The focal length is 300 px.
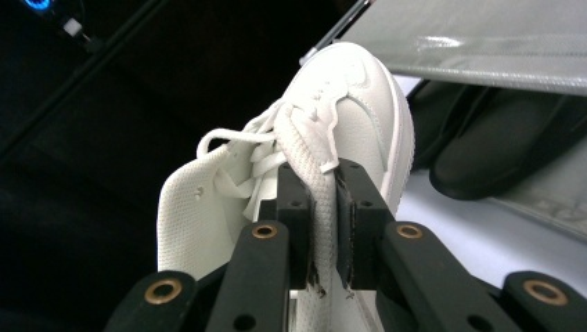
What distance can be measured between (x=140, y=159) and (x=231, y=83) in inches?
18.38

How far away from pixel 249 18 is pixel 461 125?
103.6cm

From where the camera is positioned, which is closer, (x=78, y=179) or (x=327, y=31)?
(x=78, y=179)

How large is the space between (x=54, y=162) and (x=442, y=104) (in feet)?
3.831

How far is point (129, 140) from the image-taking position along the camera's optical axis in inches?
43.58

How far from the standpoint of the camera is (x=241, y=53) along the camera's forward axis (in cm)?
121.1

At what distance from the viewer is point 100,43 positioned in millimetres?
938

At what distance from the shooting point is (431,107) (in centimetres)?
42.8

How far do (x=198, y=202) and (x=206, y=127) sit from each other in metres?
1.169

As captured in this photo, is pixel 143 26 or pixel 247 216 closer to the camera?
pixel 247 216

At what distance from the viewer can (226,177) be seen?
0.149 m

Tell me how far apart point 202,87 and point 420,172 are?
38.90 inches

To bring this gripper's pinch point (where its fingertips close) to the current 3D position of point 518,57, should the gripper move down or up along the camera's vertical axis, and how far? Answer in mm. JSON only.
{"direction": "up", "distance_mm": 78}

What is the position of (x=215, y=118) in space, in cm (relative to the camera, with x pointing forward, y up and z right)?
(125.0, 20.1, -31.9)

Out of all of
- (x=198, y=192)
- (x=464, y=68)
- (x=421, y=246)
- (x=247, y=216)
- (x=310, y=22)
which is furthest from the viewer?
(x=310, y=22)

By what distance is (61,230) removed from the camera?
3.509ft

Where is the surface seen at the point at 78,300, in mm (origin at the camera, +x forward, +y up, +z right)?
(1174, -530, -842)

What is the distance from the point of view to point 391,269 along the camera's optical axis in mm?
67

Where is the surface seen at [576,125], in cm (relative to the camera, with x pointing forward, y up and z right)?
(29.8, 4.1, 28.4)

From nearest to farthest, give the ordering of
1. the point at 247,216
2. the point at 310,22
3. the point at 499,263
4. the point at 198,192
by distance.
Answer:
the point at 198,192
the point at 247,216
the point at 499,263
the point at 310,22

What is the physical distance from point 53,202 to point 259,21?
39.74 inches

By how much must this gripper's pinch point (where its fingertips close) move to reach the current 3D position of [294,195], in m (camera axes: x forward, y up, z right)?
(-0.026, 0.000, -0.008)

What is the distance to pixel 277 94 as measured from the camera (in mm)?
1344

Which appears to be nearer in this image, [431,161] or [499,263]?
[499,263]

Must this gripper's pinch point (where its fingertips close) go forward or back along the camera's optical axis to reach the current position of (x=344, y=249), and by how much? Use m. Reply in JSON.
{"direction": "back", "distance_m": 0.028}

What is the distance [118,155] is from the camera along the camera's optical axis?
1.100m

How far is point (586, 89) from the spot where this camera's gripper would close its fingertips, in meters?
0.157
